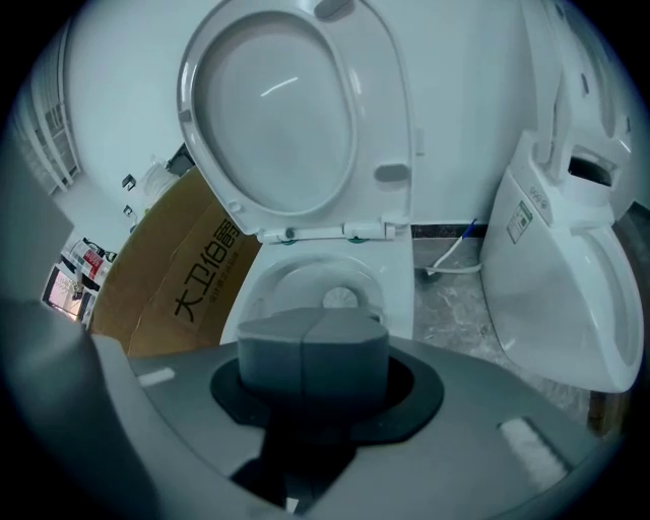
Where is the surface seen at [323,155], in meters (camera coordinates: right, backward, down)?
(-0.006, -0.183, -0.136)

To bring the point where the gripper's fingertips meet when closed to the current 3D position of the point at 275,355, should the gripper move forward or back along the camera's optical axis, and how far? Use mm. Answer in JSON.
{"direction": "back", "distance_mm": 43}

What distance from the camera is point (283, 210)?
271mm

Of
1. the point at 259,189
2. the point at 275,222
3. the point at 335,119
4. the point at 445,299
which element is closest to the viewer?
the point at 335,119

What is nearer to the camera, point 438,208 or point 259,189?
point 259,189

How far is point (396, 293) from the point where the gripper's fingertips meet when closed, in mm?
150

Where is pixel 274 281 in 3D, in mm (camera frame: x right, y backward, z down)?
(-133, -367, 62)

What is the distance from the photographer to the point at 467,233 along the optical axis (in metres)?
0.512

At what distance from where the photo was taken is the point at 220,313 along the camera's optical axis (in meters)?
0.428

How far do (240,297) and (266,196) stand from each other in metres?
0.227

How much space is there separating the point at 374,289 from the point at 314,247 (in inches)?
5.83

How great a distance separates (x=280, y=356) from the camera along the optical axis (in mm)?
63

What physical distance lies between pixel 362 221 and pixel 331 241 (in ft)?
0.274

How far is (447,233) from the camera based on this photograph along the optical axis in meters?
0.587

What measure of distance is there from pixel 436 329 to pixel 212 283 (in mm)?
766

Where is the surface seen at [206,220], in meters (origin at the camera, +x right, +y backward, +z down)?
(-0.372, -0.392, -0.112)

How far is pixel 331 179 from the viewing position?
0.206 metres

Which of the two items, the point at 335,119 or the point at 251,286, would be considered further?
the point at 251,286

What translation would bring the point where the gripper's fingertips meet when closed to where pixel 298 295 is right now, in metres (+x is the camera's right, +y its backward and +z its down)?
(-0.073, -0.293, 0.049)

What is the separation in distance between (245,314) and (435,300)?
623 millimetres

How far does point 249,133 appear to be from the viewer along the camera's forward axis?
0.576ft

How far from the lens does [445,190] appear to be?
44.2cm

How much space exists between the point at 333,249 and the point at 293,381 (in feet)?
0.828

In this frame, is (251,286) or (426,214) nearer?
(251,286)

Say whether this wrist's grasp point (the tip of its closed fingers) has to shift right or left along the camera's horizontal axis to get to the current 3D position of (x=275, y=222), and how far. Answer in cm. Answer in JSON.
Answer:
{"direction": "left", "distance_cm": 10.1}

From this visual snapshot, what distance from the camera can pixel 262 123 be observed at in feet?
0.531

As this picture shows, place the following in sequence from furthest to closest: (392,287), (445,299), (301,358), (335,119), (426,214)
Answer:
1. (426,214)
2. (445,299)
3. (392,287)
4. (335,119)
5. (301,358)
